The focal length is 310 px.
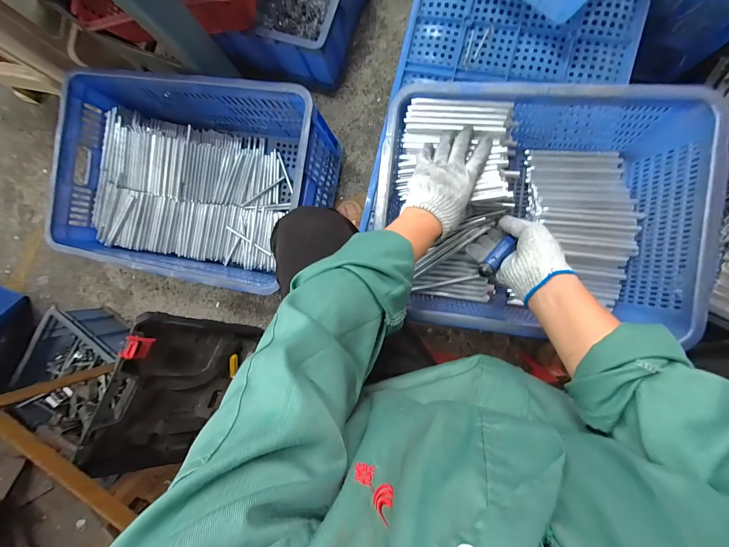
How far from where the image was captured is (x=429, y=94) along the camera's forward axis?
45.7 centimetres

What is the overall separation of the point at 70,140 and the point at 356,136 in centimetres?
70.5

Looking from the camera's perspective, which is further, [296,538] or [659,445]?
[659,445]

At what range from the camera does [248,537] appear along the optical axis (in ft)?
0.43

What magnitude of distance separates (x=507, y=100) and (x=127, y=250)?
95.4 cm

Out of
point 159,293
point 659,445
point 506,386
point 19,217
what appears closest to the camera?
point 659,445

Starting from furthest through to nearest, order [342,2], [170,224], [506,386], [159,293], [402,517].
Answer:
[159,293], [170,224], [342,2], [506,386], [402,517]

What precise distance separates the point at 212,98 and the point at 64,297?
911 mm

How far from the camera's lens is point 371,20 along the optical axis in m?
0.85

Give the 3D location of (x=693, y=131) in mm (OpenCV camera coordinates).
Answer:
(446, -192, 416)

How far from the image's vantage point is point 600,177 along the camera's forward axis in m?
0.52

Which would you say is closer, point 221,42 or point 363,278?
point 363,278

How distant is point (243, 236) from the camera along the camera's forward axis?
32.88 inches

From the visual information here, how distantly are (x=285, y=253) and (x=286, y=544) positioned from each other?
30.6 cm

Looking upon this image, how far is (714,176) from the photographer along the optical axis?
395 millimetres

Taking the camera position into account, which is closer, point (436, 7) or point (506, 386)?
point (506, 386)

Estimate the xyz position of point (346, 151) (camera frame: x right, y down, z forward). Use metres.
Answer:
(-0.050, -0.340, 0.857)

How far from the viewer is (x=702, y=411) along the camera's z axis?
8.87 inches

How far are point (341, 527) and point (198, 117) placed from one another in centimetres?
103.7

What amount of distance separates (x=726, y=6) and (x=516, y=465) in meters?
0.86

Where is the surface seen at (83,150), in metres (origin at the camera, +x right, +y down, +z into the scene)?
(-0.706, -0.310, 0.773)

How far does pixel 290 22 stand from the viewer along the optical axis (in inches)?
33.27

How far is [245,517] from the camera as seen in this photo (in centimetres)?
13.3
